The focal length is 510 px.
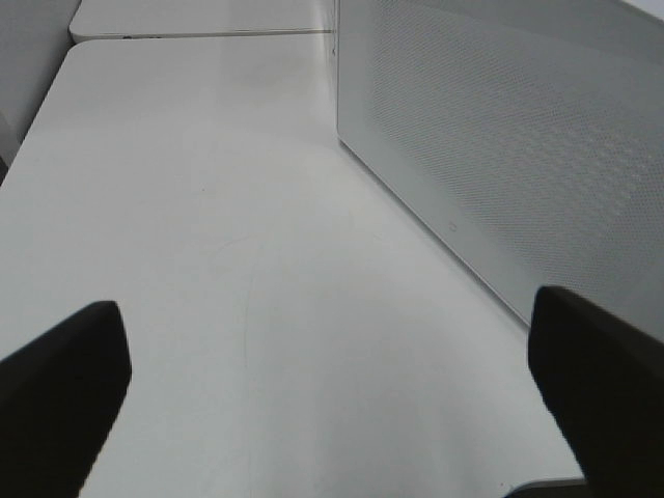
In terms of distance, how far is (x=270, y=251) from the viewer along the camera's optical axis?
0.455 metres

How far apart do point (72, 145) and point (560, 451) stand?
0.529 m

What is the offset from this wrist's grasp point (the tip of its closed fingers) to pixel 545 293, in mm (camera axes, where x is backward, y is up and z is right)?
(4, 17, 49)

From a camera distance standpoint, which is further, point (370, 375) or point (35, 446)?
point (370, 375)

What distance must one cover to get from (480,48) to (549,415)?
254 mm

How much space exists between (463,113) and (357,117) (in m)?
0.142

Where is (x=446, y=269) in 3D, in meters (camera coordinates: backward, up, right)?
(-0.441, -0.037, 0.100)

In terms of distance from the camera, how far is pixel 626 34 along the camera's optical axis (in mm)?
243

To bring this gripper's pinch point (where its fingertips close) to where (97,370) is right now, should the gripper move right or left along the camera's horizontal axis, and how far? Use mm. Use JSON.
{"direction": "left", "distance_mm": 48}

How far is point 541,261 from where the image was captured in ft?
1.179

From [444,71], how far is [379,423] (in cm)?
24.9

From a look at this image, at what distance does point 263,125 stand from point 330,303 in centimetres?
24.1

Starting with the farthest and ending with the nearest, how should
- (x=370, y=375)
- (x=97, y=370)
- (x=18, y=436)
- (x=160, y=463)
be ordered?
(x=370, y=375) > (x=160, y=463) > (x=97, y=370) > (x=18, y=436)

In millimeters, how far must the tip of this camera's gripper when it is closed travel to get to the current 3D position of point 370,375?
273

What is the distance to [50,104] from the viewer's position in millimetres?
595

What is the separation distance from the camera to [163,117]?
22.74 inches

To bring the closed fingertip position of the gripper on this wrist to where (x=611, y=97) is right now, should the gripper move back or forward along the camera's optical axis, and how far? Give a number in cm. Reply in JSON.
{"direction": "forward", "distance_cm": 14.2}

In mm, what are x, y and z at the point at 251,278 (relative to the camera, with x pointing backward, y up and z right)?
(-437, -45, -67)

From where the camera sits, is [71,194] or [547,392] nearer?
[547,392]

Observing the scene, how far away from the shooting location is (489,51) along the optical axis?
0.316m

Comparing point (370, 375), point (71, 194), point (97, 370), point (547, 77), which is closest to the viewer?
point (97, 370)

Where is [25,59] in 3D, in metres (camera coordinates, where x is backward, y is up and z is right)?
(-0.582, 0.188, -0.343)

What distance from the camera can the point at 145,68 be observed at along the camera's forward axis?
63.9 centimetres

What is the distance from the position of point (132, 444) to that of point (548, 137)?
1.098 feet

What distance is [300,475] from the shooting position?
13.26 inches

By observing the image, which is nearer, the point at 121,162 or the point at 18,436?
the point at 18,436

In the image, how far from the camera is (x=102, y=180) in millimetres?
515
